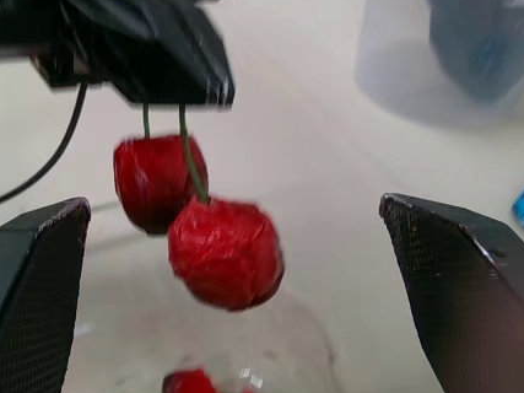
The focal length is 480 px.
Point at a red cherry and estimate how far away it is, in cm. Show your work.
Location: (154, 184)
Edge pixels: (118, 194), (189, 175)
Span in pixels = √((189 - 118)² + (194 - 175)²) = 73 px
Real span ≈ 2.1 cm
Distance = focal length · real span / span in pixels = 480 · 2.1 / 73 = 13.8 cm
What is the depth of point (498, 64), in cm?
39.8
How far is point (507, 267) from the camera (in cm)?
6.6
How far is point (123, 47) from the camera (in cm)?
11.2
